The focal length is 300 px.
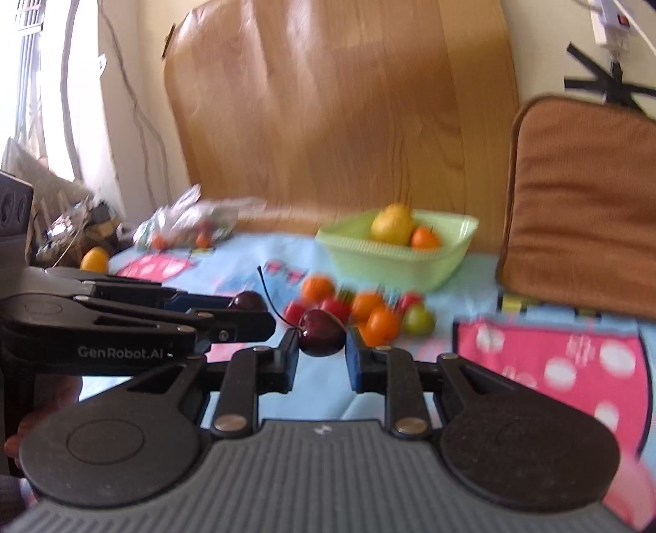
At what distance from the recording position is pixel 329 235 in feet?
1.24

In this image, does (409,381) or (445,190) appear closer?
(409,381)

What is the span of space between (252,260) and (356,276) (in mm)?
184

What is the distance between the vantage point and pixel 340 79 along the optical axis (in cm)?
41.2

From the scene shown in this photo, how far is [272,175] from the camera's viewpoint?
0.59 metres

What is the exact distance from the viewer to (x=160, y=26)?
571mm

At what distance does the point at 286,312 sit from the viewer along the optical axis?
27.5 centimetres

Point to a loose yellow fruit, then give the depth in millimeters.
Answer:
(95, 259), 475 millimeters

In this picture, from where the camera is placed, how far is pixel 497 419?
51mm

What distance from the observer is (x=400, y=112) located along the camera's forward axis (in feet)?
1.29

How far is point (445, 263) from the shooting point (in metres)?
0.28

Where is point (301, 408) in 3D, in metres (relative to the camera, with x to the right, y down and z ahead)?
(-0.012, 0.099, 0.190)

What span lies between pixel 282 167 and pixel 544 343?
51.4 cm

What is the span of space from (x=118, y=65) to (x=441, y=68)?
84.9 centimetres

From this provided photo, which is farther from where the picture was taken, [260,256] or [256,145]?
[256,145]

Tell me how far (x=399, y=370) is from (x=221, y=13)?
27.93 inches

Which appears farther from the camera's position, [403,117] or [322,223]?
[322,223]

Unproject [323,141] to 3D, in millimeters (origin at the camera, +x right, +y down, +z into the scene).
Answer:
(6, -203, 486)
